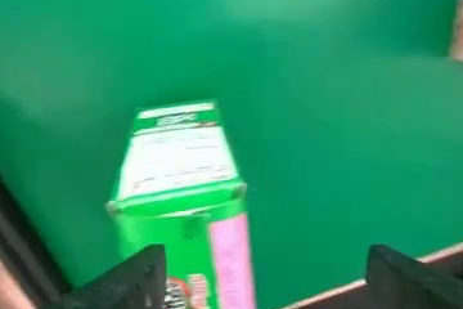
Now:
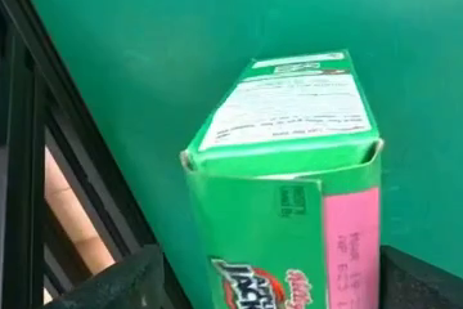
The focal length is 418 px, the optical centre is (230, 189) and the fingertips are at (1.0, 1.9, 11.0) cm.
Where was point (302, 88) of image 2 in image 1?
[184, 142]
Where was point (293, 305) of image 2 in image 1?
[197, 299]
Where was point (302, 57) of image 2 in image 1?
[179, 106]
